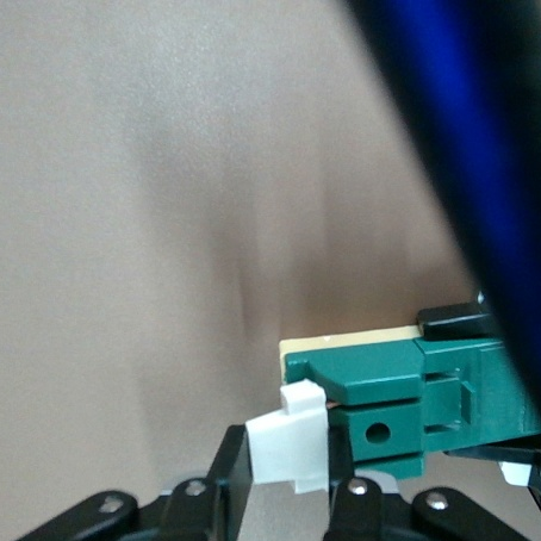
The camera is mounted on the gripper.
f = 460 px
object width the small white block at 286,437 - 2.6 cm.
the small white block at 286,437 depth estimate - 15.3 cm.
